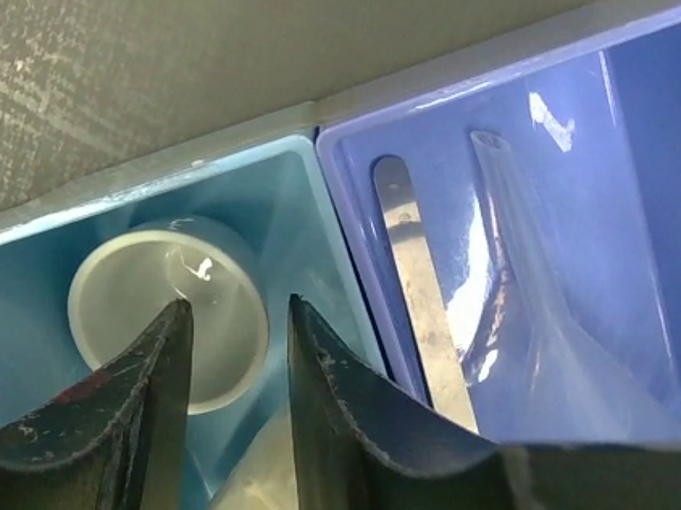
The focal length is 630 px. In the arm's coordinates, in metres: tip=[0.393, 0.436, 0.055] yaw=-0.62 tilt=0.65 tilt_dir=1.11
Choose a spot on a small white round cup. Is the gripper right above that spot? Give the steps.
Small white round cup: at (128, 304)
Going straight down, the gripper lands at: (240, 312)
Offset right in the picture ≈ -0.026 m
Offset up in the picture ≈ 0.001 m
Picture right, in the arm's axes = (cos(yaw), sin(yaw)) = (cos(-0.62), sin(-0.62)) = (0.814, -0.581)
Picture up, in the arm's axes = (-sin(yaw), cos(yaw)) = (0.581, 0.814)
Move = offset right × picture right + offset up × picture up = -0.026 × (0.814, -0.581) + 0.001 × (0.581, 0.814) = (-0.021, 0.016) m
Target = tip + move = (0.393, 0.436) + (-0.021, 0.016) = (0.372, 0.452) m
Distance to move = √((-0.021)² + 0.016²) = 0.026 m
Lined up (within 0.02 m)? 0.026 ≥ 0.02, so no
